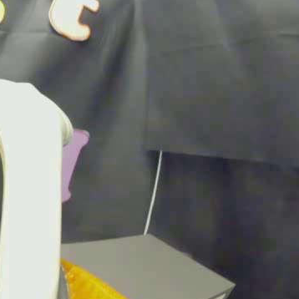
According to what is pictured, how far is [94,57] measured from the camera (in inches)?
33.91

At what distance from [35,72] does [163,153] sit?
0.552 m

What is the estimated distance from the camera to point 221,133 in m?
0.791

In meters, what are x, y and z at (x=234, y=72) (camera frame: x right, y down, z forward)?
(0.268, -0.246, 0.748)

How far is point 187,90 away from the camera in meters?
0.870

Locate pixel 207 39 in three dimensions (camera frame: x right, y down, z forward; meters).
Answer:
(0.220, -0.385, 0.798)

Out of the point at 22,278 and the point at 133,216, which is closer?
the point at 22,278

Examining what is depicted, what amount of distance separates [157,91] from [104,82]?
0.188 metres

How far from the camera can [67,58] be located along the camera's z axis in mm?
794

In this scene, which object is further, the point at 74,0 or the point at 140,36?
the point at 140,36

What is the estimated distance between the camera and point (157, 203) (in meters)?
1.032

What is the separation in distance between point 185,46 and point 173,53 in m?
0.059

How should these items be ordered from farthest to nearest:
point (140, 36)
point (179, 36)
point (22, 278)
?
point (140, 36)
point (179, 36)
point (22, 278)

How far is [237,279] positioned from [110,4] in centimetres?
113.8

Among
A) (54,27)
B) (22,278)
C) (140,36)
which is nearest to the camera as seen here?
(22,278)

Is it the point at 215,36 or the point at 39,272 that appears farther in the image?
the point at 215,36

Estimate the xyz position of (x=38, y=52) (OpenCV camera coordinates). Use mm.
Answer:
(-307, -343, 727)

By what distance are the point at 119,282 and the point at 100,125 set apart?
0.607m

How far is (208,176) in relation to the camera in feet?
2.896

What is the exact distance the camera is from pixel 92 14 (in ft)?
2.761

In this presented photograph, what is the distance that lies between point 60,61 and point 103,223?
0.654 m

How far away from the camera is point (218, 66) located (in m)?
0.783

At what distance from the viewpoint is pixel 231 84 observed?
2.491 feet
